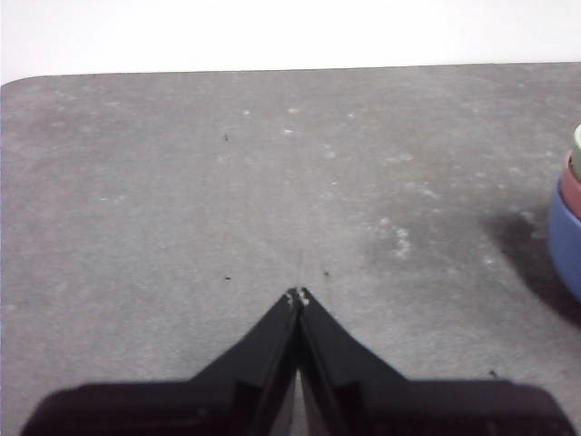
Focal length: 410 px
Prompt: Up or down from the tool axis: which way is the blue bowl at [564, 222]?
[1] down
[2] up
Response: 1

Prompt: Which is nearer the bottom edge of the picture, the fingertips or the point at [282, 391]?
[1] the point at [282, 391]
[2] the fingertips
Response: 1

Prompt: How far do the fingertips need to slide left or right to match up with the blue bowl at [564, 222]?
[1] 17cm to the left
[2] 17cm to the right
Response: 2

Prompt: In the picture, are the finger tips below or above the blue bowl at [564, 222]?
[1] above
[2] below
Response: 2

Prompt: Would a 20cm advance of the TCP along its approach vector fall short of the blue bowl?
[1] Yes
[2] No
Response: 2

